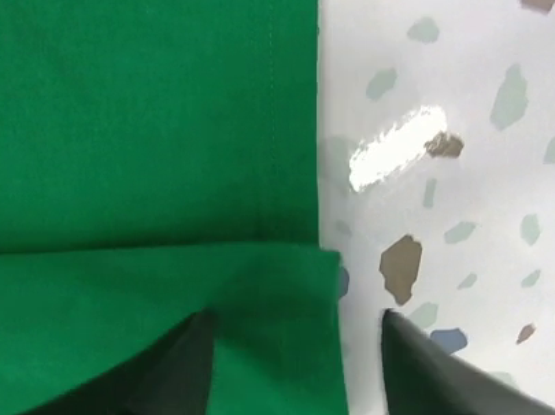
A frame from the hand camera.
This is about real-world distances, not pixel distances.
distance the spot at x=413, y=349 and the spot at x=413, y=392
1.1 centimetres
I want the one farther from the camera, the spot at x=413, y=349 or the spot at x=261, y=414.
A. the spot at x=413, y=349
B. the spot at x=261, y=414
B.
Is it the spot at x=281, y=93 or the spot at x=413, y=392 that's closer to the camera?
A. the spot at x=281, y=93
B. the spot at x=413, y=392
B.
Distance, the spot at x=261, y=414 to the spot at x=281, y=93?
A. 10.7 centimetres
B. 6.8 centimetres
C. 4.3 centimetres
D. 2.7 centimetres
A.
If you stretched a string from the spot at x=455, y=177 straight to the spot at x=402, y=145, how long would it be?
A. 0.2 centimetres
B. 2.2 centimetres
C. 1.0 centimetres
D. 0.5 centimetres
B.
